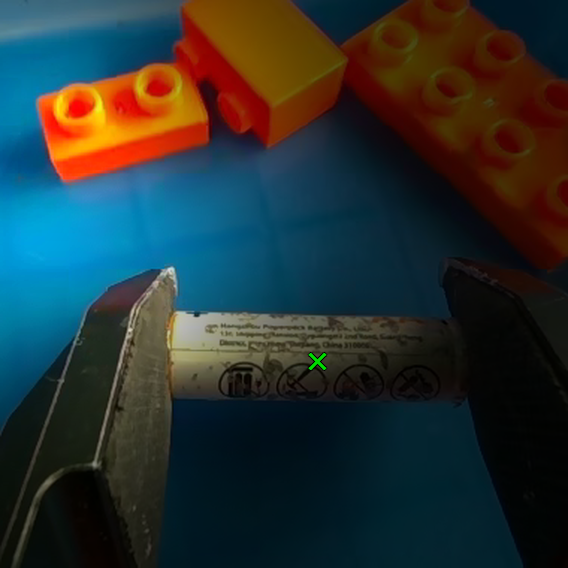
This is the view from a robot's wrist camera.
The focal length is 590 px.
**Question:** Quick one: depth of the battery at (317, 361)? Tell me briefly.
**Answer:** 9.1 cm.

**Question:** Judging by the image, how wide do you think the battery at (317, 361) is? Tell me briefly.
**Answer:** About 1.3 cm across.

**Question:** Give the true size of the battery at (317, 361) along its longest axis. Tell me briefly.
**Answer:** It's 4.6 cm long.

